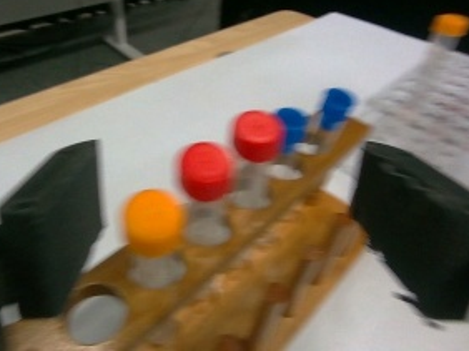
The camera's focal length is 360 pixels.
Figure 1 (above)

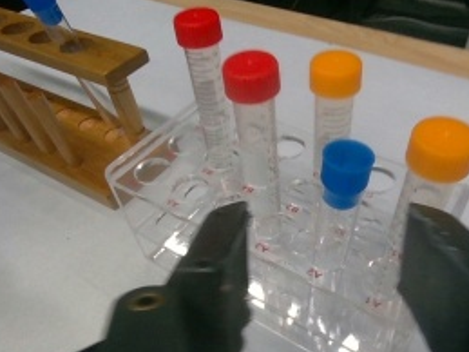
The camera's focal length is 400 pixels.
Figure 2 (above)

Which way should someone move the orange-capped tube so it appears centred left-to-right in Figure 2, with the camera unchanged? left
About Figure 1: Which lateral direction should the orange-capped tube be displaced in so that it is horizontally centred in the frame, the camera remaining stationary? right
